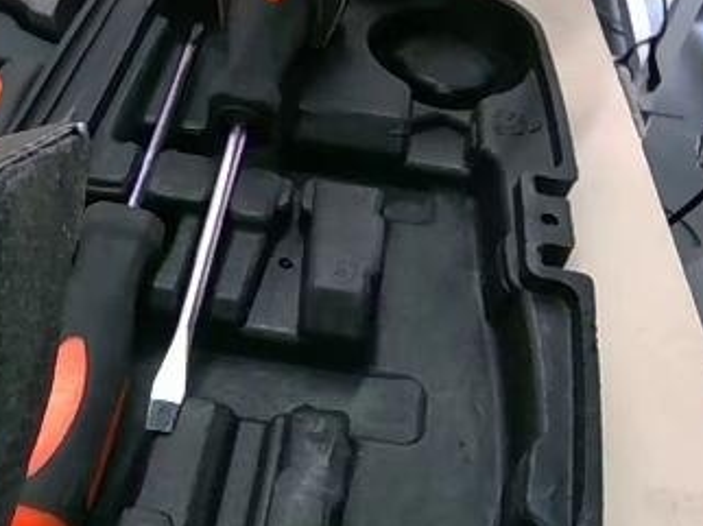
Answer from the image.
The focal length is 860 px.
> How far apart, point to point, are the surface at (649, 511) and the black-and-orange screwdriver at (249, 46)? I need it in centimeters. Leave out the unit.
17.3
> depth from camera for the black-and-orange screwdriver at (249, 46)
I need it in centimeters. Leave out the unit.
25.8
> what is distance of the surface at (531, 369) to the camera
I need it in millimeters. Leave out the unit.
208
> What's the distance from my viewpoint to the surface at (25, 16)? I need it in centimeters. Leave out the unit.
28.6
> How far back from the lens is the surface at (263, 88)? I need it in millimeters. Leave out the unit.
247
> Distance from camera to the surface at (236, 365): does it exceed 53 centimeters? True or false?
false
